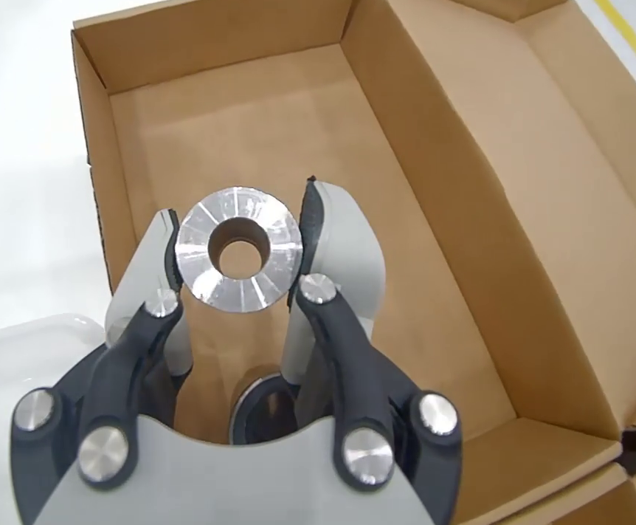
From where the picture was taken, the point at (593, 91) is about 32.2 centimeters away.
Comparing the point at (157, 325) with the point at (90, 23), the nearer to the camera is the point at (157, 325).
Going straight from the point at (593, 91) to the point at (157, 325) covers 40.6 centimeters.
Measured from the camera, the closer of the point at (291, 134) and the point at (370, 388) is the point at (370, 388).
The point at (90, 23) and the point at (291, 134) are 15.4 centimeters apart.
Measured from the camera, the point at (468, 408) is 23.9 centimeters away.
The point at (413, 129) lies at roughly 24.1 centimeters from the camera.
